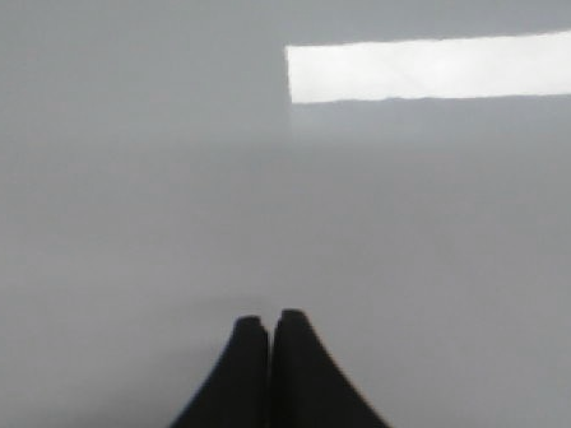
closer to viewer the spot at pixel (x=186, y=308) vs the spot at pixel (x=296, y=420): The spot at pixel (x=296, y=420).
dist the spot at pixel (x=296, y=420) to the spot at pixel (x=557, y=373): 9 centimeters.
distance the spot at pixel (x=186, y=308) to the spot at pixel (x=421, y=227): 6 centimeters.
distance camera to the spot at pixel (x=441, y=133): 15 centimeters.
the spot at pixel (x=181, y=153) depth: 15 centimeters.
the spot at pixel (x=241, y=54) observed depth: 15 centimeters.
